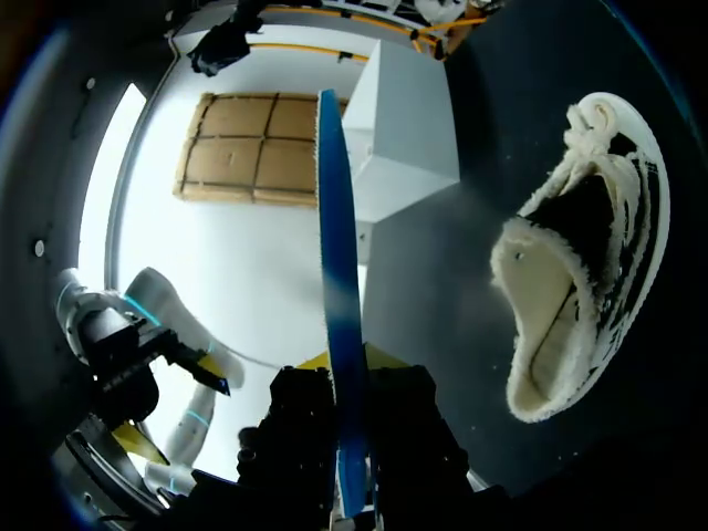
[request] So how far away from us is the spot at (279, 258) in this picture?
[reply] 1.41 m
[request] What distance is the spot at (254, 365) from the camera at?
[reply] 1.35 m
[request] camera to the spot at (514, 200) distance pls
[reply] 0.21 m
